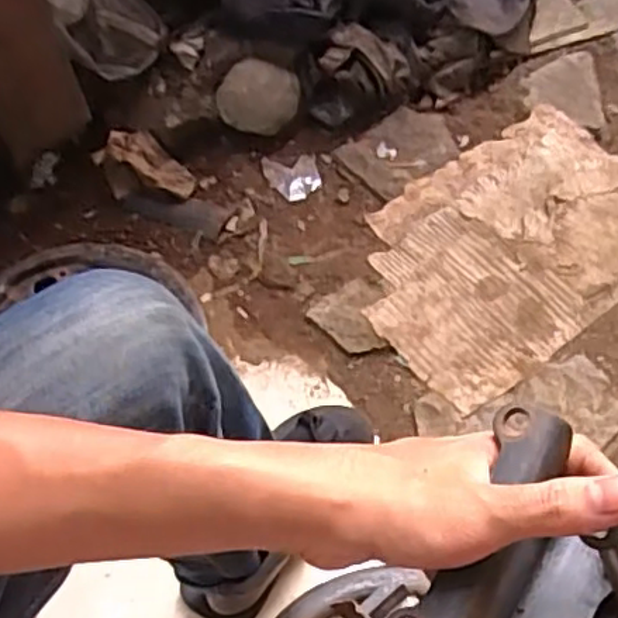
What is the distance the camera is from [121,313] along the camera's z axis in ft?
1.284

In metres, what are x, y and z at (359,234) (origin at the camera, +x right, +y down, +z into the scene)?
(0.065, -0.093, 1.030)

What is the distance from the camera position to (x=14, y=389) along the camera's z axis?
0.362 metres

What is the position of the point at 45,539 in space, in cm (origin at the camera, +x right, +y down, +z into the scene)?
(-9.9, 8.7, 30.0)

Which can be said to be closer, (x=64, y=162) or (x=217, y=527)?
(x=217, y=527)

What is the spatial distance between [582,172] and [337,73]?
342 mm

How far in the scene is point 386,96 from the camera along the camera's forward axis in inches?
43.67

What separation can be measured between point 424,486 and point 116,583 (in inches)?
23.53

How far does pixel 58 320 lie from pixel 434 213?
71.1 cm

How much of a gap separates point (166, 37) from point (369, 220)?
365 millimetres

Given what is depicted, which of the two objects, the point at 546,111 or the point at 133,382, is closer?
the point at 133,382

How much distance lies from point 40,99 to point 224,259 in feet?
0.982

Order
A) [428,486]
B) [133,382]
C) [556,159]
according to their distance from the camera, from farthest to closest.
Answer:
[556,159], [133,382], [428,486]

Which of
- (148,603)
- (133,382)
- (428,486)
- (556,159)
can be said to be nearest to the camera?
(428,486)

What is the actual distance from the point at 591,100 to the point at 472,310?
16.26 inches

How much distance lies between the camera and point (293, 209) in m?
1.061

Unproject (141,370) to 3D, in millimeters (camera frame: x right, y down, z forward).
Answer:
(-79, 30, 385)

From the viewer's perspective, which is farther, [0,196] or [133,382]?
[0,196]

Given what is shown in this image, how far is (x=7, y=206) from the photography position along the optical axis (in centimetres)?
108.7

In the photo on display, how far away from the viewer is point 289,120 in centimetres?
109.0

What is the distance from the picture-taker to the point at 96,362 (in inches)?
14.61

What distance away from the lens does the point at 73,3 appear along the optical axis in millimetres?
976

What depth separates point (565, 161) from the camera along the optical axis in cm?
105.7
